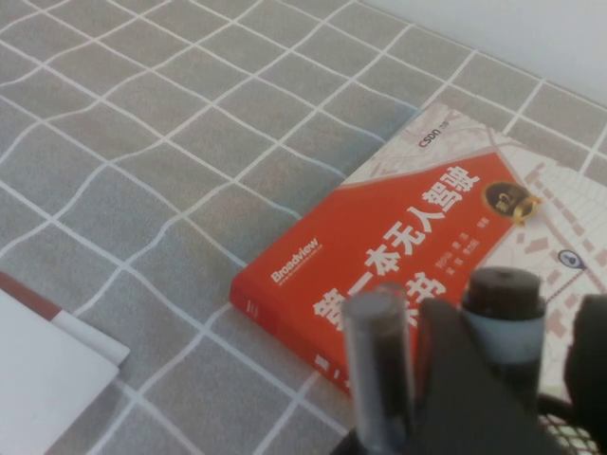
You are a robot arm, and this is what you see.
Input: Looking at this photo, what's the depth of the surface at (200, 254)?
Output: Roughly 268 millimeters from the viewpoint.
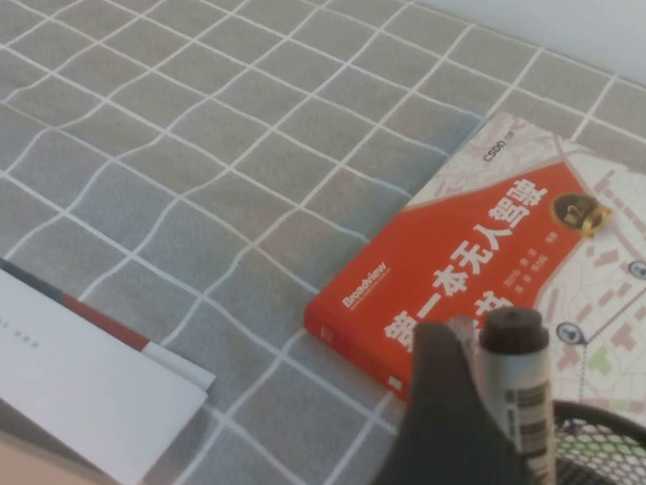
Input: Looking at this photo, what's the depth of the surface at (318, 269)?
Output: Roughly 317 millimeters from the viewpoint.
